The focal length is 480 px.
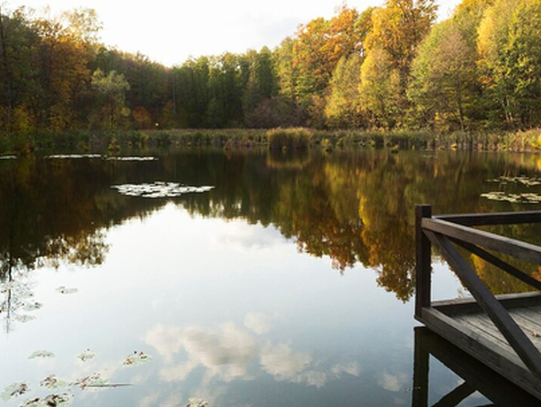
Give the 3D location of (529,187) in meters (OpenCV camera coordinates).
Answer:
(8.55, -0.54, 15.79)

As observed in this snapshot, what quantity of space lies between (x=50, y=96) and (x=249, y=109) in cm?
2973

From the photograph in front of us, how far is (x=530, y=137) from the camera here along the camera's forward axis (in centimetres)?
3493

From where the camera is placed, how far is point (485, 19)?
42566 millimetres

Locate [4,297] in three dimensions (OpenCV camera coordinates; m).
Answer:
(-3.41, 1.21, 6.19)

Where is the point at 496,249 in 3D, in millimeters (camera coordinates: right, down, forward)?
(1723, 347, 3661)

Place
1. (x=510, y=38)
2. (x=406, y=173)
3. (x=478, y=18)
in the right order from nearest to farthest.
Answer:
(x=406, y=173), (x=510, y=38), (x=478, y=18)

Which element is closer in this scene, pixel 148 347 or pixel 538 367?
pixel 538 367

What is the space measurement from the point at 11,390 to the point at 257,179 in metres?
16.3

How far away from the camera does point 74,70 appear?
2068 inches

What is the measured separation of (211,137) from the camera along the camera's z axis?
2106 inches

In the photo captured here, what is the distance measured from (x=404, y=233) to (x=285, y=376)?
628 cm

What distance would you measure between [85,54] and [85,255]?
184ft

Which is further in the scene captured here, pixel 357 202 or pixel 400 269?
pixel 357 202

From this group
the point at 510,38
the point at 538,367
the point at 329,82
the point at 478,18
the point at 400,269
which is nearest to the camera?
the point at 538,367

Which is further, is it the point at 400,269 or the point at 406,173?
the point at 406,173

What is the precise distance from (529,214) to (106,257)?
6572 millimetres

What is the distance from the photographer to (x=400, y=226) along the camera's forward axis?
10487mm

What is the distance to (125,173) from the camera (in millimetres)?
22404

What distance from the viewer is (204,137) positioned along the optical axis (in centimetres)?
5313

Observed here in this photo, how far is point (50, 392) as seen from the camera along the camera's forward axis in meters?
3.82

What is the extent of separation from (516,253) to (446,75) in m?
45.0

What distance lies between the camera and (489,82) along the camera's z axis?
43.6 meters
